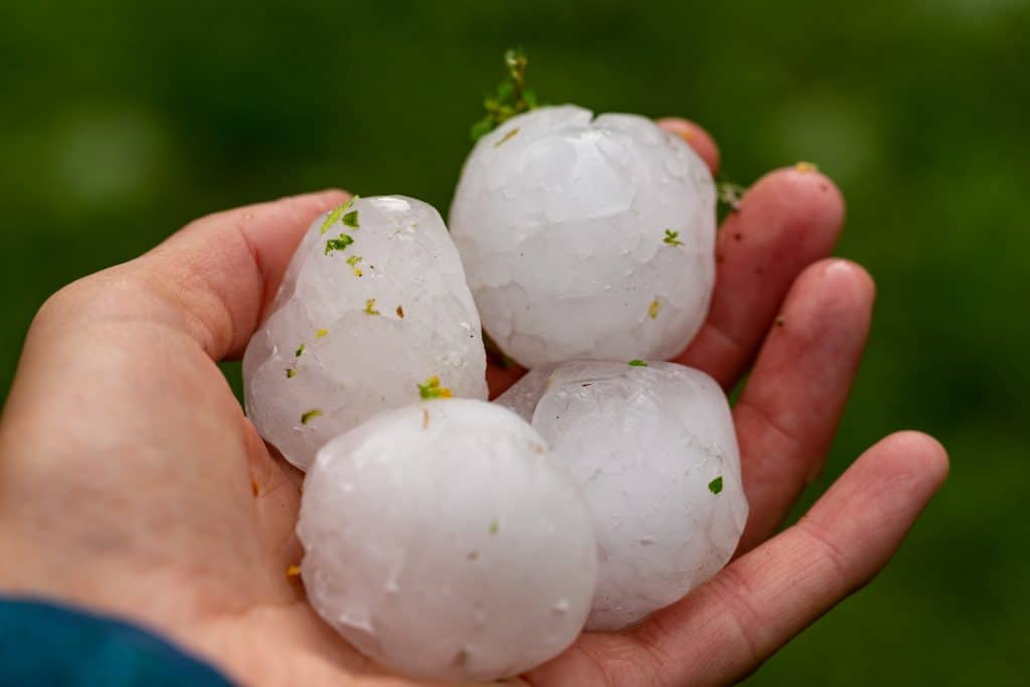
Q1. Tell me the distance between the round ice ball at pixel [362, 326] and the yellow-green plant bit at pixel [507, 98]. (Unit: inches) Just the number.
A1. 2.6

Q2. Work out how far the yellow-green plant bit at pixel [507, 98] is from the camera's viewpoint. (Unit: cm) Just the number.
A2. 29.3

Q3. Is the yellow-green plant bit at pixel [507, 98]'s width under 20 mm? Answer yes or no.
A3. yes

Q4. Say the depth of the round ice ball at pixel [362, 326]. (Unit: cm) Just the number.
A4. 24.6

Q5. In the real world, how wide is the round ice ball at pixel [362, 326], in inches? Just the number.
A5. 1.6

